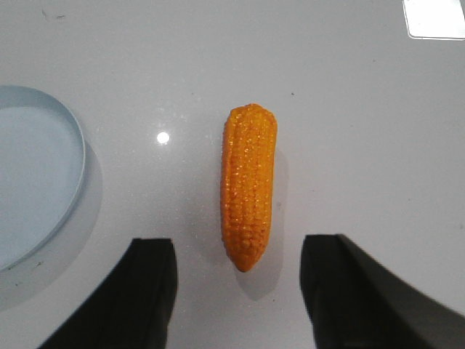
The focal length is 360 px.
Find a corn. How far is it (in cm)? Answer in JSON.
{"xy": [251, 126], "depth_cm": 28.6}
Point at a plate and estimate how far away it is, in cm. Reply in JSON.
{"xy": [42, 148], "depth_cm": 33.2}
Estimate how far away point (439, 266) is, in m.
0.275
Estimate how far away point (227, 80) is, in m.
0.362
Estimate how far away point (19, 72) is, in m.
0.375
